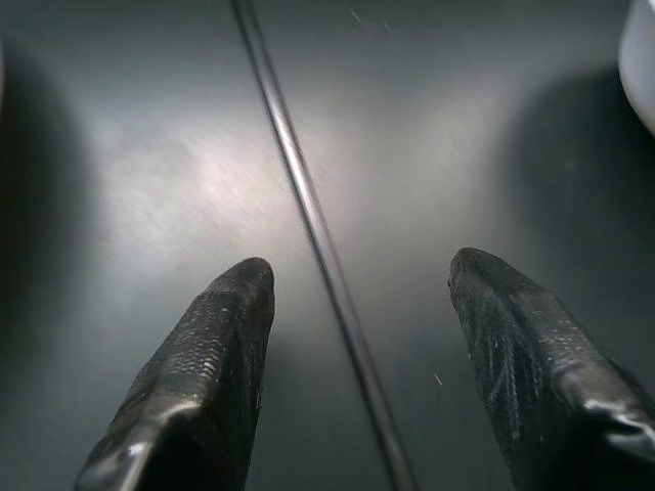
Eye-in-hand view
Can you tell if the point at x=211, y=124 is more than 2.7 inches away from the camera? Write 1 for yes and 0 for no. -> 1
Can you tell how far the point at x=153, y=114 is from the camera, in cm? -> roughly 16.1 centimetres
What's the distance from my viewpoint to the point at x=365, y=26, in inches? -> roughly 7.5 inches
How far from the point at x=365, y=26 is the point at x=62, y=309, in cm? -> roughly 16.8 centimetres
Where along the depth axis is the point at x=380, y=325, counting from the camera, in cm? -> roughly 13.0 centimetres
